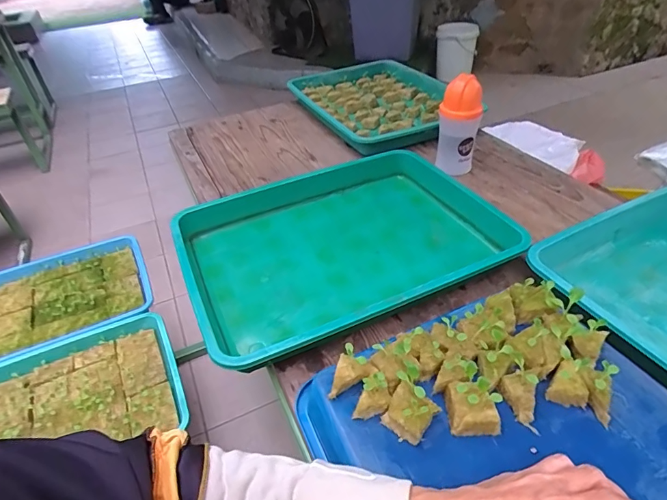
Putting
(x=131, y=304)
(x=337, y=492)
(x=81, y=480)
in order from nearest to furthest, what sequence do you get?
(x=81, y=480), (x=337, y=492), (x=131, y=304)

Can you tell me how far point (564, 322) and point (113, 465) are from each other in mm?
386

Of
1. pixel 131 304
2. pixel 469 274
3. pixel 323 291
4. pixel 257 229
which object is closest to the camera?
pixel 469 274

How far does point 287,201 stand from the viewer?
67.7 cm

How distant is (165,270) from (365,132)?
1.391 metres

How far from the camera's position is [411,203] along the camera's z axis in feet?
2.214

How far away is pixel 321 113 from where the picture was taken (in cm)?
96.3

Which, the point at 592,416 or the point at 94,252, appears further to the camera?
the point at 94,252

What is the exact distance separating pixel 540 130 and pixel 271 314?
1.124 metres

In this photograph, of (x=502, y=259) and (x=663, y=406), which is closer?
(x=663, y=406)

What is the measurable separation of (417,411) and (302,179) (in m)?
0.437

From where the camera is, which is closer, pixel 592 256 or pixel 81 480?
pixel 81 480

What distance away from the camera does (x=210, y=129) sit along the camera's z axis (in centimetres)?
95.3

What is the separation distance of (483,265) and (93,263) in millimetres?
954

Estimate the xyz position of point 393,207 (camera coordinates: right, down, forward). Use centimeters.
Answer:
(9.6, -6.7, 67.0)

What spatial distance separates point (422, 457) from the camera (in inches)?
13.11

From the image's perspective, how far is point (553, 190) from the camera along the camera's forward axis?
681 mm

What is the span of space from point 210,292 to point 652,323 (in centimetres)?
52.3

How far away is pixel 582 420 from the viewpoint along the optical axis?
0.349 meters

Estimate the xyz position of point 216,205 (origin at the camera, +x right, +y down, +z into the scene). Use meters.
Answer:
(-0.177, -0.067, 0.636)

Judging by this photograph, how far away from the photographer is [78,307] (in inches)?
36.88

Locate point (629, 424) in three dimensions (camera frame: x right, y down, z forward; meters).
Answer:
(0.243, 0.143, 0.343)

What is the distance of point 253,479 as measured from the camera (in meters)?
0.288
